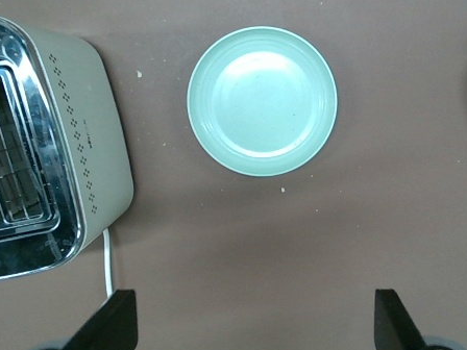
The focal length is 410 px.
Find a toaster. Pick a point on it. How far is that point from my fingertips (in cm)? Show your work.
Where the fingertips would meet: pixel (257, 297), depth ≈ 16.4 cm
Toaster: pixel (30, 98), depth ≈ 36.8 cm
Ahead = object depth − fingertip depth = 36.8 − 16.4 = 20.4 cm
Right of the fingertips ≈ -22.1 cm
Down from the fingertips ≈ -10.5 cm
Distance = √(ahead² + right² + down²) = √(20.4² + (-22.1)² + (-10.5)²) = 31.9 cm
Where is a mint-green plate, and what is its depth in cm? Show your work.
Position in the image: (262, 96)
Edge pixels: (188, 101), (336, 101)
Span in pixels = 336 − 188 = 148 px
Physical span ≈ 19.8 cm
Depth = focal length × physical span ÷ span in pixels = 410 × 19.8 ÷ 148 = 54.9 cm
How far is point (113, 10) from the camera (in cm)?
53.4
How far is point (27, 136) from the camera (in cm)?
37.1
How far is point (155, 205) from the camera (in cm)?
57.5
